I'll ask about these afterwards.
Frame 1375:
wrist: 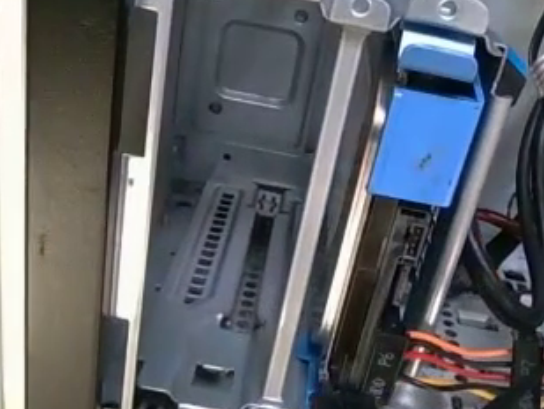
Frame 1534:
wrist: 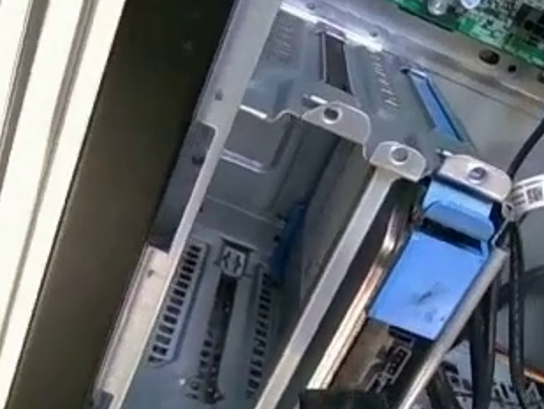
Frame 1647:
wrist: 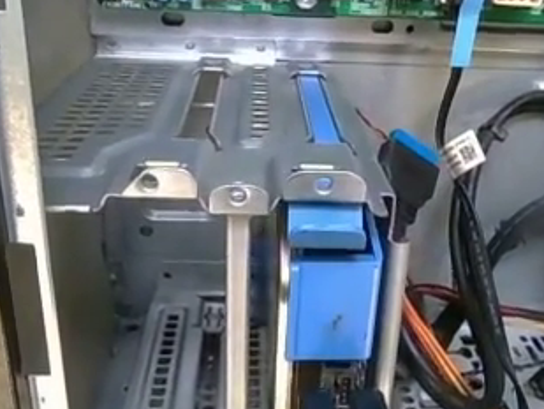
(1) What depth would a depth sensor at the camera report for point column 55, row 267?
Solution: Approximately 14.8 cm.
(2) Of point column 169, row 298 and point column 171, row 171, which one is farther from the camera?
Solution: My answer is point column 169, row 298.
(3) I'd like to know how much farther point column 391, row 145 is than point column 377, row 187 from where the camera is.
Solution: Roughly 9.2 cm.
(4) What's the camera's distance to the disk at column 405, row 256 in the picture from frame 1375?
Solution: Approximately 17.9 cm.
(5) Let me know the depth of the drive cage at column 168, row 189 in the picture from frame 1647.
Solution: 14.7 cm, roughly.
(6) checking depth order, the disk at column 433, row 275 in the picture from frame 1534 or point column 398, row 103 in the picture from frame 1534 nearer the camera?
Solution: The disk at column 433, row 275 in the picture from frame 1534 sits closer.
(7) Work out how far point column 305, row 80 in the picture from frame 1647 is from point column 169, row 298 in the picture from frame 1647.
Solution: Straight line: 12.9 cm.
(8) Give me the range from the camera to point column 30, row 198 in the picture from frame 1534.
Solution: Close to 34.8 cm.
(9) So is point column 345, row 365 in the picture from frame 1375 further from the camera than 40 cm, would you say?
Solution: No
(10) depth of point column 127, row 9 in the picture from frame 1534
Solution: Around 13.3 cm.
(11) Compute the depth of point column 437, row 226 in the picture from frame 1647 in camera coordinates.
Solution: About 32.4 cm.
